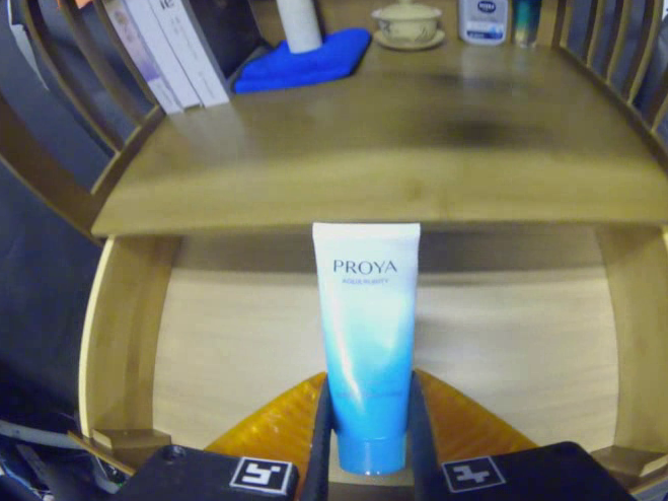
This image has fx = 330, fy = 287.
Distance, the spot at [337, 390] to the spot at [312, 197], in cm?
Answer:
14.3 centimeters
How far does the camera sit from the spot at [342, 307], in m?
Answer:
0.112 meters
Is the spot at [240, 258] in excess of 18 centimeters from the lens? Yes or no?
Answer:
Yes
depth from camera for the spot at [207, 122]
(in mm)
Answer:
306 millimeters
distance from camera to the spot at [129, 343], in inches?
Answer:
10.7 inches
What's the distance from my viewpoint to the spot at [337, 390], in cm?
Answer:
11.9 centimeters
